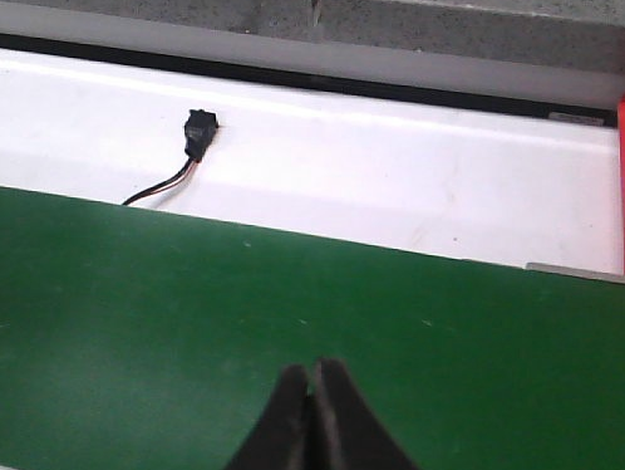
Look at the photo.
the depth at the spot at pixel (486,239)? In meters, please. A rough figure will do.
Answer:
About 0.41 m.
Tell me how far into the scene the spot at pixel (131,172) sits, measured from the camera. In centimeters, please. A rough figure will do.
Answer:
About 45 cm.
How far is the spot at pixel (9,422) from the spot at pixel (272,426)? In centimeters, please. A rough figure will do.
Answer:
About 25 cm.
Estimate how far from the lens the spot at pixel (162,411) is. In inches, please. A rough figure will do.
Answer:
About 11 in.
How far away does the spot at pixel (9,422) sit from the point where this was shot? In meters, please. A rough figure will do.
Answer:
About 0.29 m.
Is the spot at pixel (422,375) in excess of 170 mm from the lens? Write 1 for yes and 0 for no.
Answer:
1
